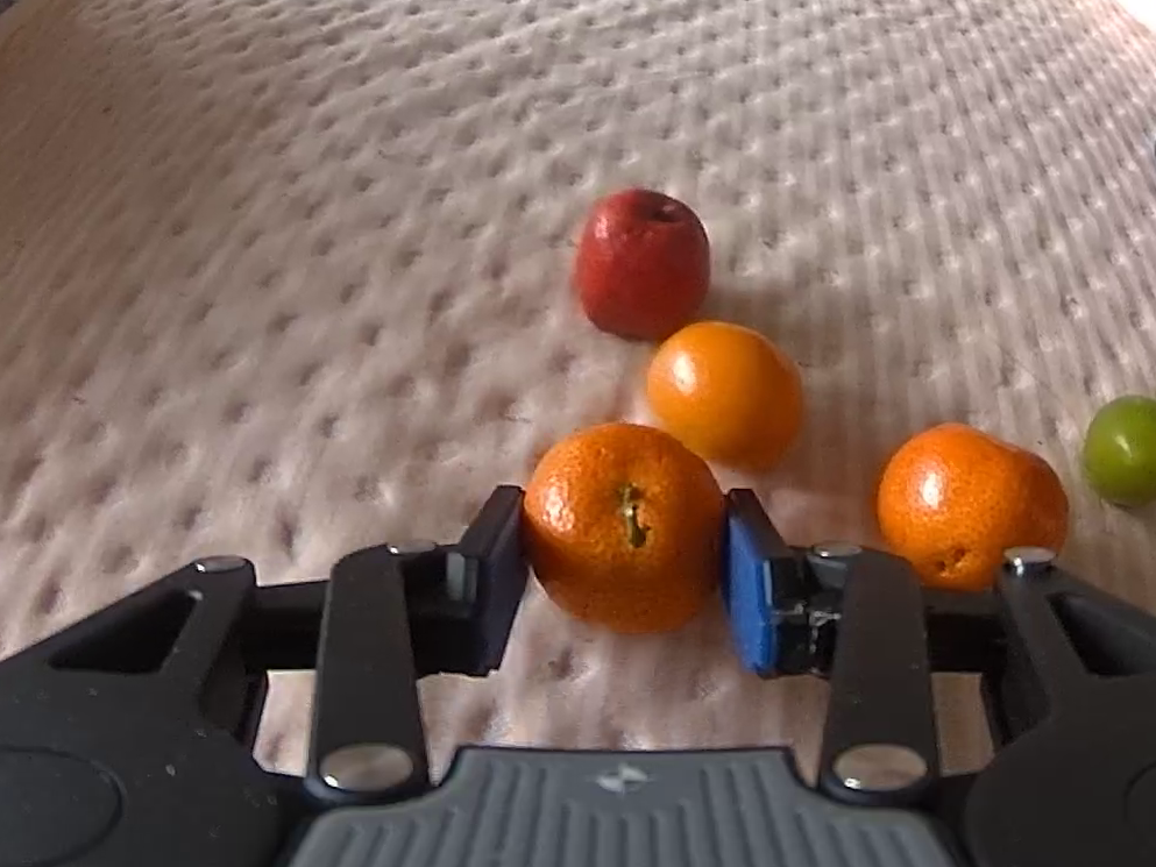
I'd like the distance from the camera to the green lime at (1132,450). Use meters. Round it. About 0.17 m.
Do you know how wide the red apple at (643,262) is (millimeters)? About 34 mm.
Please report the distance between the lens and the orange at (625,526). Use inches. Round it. About 5 in.
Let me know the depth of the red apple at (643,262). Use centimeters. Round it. About 20 cm.
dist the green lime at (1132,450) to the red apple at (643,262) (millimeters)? About 124 mm.
